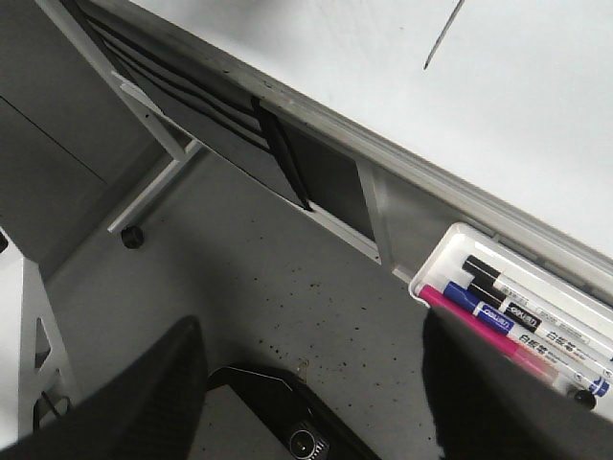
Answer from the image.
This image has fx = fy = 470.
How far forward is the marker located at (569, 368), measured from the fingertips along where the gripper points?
216 millimetres or so.
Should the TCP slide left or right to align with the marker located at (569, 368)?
For the marker located at (569, 368), it's right.
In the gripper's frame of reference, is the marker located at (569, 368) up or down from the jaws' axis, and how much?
Move 177 millimetres down.
